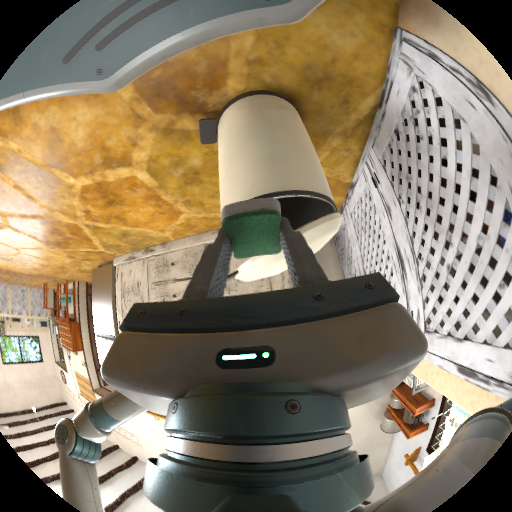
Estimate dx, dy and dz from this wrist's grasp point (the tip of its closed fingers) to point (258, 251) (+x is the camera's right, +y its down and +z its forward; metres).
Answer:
(0.004, 0.022, -0.006)

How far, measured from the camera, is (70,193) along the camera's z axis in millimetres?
508

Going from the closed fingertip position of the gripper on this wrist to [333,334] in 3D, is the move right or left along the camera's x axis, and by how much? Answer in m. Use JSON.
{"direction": "right", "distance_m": 0.027}

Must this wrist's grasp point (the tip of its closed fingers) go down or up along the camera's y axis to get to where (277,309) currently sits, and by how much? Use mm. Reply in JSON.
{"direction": "down", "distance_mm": 48}

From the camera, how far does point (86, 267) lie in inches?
63.94

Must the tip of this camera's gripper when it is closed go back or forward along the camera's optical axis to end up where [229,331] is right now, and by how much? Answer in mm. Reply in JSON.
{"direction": "back", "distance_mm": 141}

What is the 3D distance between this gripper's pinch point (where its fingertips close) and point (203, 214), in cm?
87.8

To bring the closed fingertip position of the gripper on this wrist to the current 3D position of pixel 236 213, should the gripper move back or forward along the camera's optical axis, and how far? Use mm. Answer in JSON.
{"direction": "back", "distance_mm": 34}

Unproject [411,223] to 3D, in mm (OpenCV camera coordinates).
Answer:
(464, -97, 417)

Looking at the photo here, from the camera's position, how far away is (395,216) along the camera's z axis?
49.7cm

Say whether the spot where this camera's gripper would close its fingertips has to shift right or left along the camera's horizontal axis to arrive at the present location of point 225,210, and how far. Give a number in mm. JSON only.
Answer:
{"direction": "left", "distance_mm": 29}

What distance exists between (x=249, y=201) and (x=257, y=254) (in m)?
0.058

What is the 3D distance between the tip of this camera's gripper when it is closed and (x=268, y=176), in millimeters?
128

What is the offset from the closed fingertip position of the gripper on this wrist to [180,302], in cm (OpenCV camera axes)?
(-3.4, 4.9, -12.5)

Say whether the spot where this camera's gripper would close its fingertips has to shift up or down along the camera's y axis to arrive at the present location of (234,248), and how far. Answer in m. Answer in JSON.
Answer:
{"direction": "down", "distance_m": 0.019}

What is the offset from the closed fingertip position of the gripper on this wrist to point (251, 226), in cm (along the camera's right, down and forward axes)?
(-0.3, 0.0, -3.2)

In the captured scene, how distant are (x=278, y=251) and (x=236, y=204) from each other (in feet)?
0.219

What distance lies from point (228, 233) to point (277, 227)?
0.154 feet

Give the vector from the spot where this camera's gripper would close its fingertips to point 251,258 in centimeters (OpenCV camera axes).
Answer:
(-0.5, 3.1, 7.5)

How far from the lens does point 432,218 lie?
1.033 feet
